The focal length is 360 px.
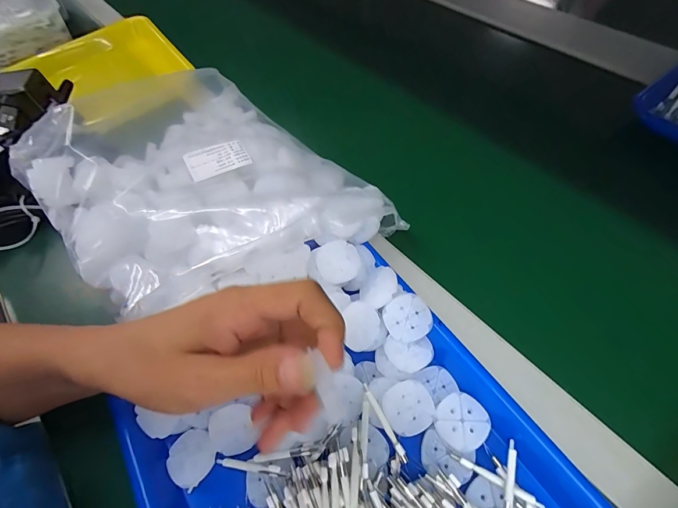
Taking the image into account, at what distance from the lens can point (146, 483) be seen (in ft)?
0.85

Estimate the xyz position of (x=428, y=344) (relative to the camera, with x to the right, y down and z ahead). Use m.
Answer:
(0.070, 0.071, 0.279)

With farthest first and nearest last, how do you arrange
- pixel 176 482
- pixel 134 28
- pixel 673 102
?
pixel 134 28 > pixel 673 102 > pixel 176 482

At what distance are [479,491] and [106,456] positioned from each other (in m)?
0.28

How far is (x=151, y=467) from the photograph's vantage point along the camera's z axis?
265mm

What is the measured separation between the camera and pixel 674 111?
386 mm

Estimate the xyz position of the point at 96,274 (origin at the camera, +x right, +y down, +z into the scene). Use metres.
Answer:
(-0.223, 0.019, 0.327)

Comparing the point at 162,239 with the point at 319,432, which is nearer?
the point at 319,432

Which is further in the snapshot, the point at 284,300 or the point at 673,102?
the point at 673,102

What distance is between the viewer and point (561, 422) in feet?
0.89

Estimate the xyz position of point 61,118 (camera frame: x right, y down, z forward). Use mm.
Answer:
(-287, -141, 368)

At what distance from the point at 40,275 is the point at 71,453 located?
9.11 inches

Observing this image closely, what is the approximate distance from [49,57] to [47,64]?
26 mm

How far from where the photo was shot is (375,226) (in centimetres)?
31.6

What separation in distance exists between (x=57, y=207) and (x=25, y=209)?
7.6 cm

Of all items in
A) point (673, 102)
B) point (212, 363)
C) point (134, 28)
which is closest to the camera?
point (212, 363)

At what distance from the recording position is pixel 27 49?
24.39 inches

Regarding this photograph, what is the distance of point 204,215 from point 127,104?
10.17 inches

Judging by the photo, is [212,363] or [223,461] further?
[223,461]

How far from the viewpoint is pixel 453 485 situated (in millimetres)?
232

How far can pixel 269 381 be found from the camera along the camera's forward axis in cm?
16.9

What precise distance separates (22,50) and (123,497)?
0.75 m

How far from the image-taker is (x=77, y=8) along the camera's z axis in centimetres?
72.2
